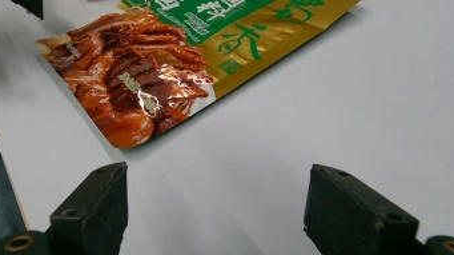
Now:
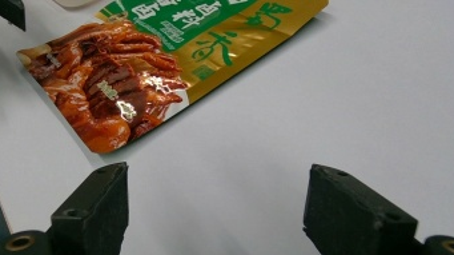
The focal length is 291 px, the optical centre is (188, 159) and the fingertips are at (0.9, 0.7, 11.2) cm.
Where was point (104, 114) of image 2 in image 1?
[126, 107]
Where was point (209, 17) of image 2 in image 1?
[235, 9]
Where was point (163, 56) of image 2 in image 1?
[187, 49]
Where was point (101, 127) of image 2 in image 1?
[123, 121]
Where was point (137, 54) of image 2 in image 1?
[161, 45]
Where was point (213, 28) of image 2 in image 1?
[240, 21]
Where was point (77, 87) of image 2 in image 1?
[98, 79]
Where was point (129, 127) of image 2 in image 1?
[152, 122]
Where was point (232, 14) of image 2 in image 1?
[260, 6]
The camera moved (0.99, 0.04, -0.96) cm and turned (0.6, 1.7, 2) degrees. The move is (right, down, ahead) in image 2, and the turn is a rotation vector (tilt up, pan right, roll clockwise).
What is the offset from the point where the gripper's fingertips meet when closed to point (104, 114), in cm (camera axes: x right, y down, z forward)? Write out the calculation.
Same point in image 1: (126, 107)
Lens distortion: small
With the camera's turn undone = (126, 107) rotated by (-0.6, -1.7, -2) degrees = (115, 112)
Shift in x = 115 - 104 = 11 px
Pixels from centre = 115 - 188 = -73 px
Depth = (focal length × move right - pixels from centre × move ahead) / shift = (291 × 0.99 - (-73) × (-0.96)) / 11 = (288.09 - 70.08) / 11 = 218.01 / 11 = 19.8 cm
Right of the camera = (x - centre x) × depth / focal length = (104 - 188) × 19.8 / 291 = -5.7 cm
Down from the camera = (y - centre y) × depth / focal length = (114 - 159) × 19.8 / 291 = -3.1 cm
From the fingertips = (right, down, depth) - fingertips = (-5.7, -3.1, 19.8) - (0.9, 0.7, 11.2) = (-6.6, -3.8, 8.6) cm
If I closed now, would that point be between the fingertips? no
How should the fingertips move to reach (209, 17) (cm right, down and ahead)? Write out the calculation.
Same point in image 1: (235, 9)
Lens distortion: small
With the camera's turn undone = (235, 9) rotated by (-0.6, -1.7, -2) degrees = (221, 12)
Shift in x = 221 - 209 = 12 px
Pixels from centre = 221 - 188 = 33 px
Depth = (focal length × move right - pixels from centre × move ahead) / shift = (291 × 0.99 - 33 × (-0.96)) / 12 = (288.09 - (-31.68)) / 12 = 319.77 / 12 = 26.6 cm
Right of the camera = (x - centre x) × depth / focal length = (209 - 188) × 26.6 / 291 = 1.9 cm
Down from the camera = (y - centre y) × depth / focal length = (17 - 159) × 26.6 / 291 = -13.0 cm
From the fingertips = (right, down, depth) - fingertips = (1.9, -13.0, 26.6) - (0.9, 0.7, 11.2) = (1.0, -13.7, 15.4) cm
If I closed now, would that point be between the fingertips? no
